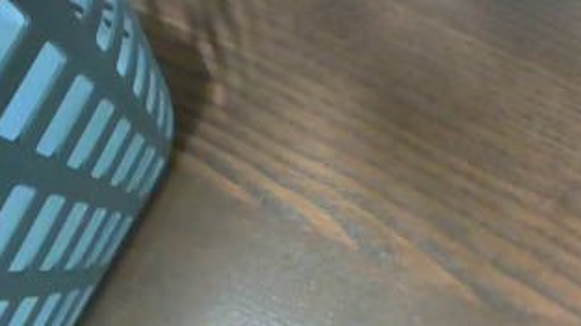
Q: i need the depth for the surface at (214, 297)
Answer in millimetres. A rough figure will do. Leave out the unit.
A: 330
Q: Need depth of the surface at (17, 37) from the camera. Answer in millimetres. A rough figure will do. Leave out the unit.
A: 139
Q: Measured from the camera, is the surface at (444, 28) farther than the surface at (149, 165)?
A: Yes
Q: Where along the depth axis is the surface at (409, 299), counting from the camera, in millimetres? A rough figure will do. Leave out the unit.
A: 321
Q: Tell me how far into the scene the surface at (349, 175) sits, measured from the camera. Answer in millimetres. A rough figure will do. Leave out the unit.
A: 338
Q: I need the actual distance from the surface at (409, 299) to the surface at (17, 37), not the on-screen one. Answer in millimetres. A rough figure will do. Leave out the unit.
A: 242
